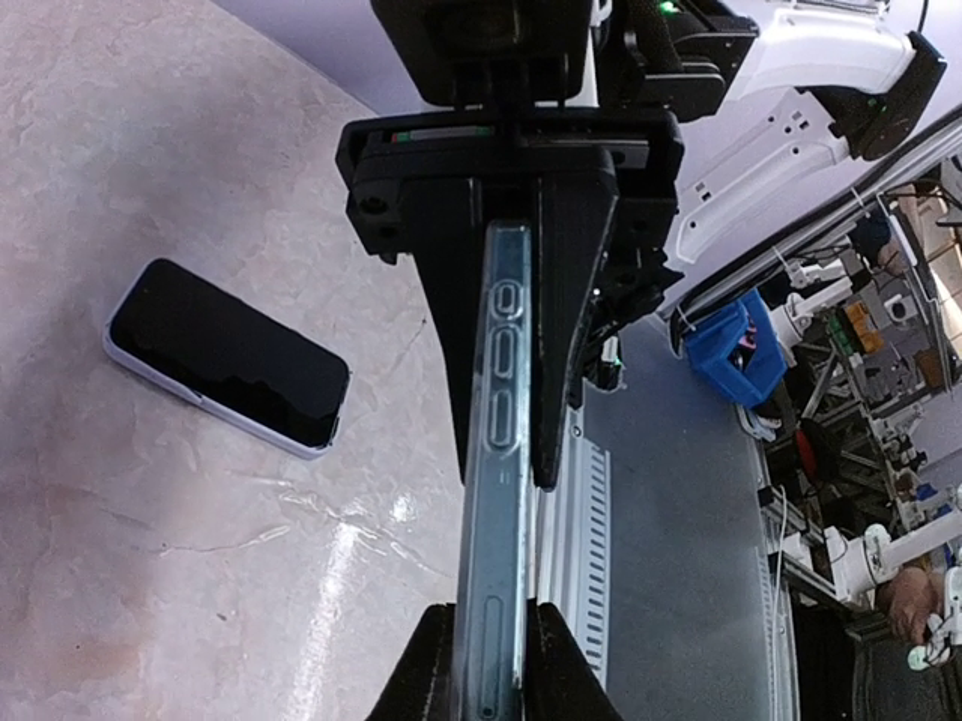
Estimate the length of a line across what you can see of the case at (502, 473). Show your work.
Physical size ≈ 1.1 cm
Endpoints: (466, 471), (530, 475)
Apparent size = sqrt((530 - 466)^2 + (475 - 471)^2) = 64 px
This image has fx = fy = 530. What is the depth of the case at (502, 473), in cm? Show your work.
Depth = focal length * physical size / apparent size = 530 * 1.1 / 64 = 9.1 cm
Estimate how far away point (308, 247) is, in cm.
38.3
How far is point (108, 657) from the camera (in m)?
0.173
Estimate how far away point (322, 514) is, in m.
0.289
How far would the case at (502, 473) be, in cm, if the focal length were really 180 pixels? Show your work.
Depth = focal length * physical size / apparent size = 180 * 1.1 / 64 = 3.1 cm
